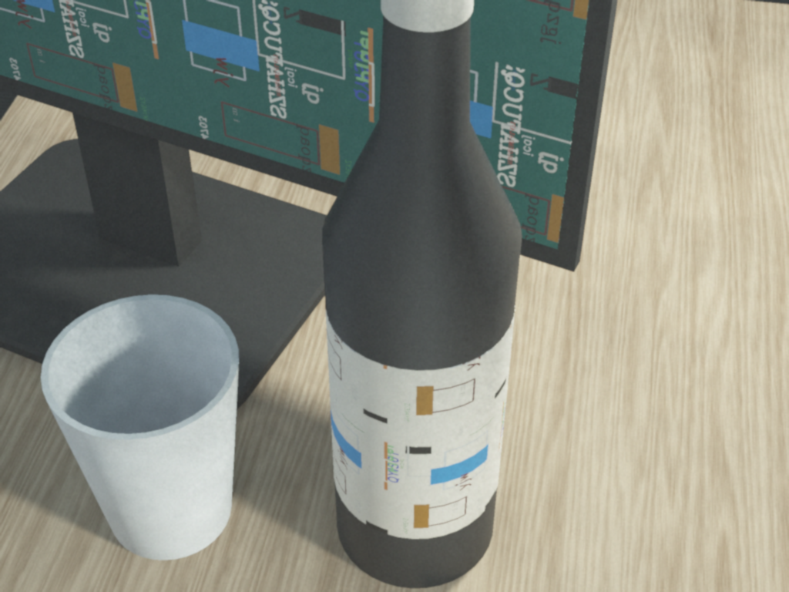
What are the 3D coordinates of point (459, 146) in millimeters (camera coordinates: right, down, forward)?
(23, -52, 432)

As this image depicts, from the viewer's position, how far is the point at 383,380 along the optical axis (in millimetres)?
481

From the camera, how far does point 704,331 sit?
0.696m

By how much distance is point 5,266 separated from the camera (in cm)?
71.8

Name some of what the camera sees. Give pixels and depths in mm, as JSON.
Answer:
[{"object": "cup", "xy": [147, 390], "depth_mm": 595}]

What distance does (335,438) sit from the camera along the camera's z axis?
1.773 feet

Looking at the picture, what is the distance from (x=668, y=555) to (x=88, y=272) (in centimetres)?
35.6

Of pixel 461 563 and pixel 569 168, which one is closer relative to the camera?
pixel 569 168

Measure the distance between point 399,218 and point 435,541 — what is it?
17.9 cm

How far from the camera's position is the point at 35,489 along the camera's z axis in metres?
0.618

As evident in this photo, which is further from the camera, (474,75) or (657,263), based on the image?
(657,263)

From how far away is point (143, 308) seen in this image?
56.6cm

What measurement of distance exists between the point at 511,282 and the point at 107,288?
1.029 ft

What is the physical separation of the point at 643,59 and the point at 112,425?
1.591 feet

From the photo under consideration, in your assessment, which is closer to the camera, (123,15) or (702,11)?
(123,15)

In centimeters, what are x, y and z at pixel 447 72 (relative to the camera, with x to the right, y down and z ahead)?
(1.7, -7.3, 40.8)

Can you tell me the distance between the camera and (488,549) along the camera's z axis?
1.947 feet

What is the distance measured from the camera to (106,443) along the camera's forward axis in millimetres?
510
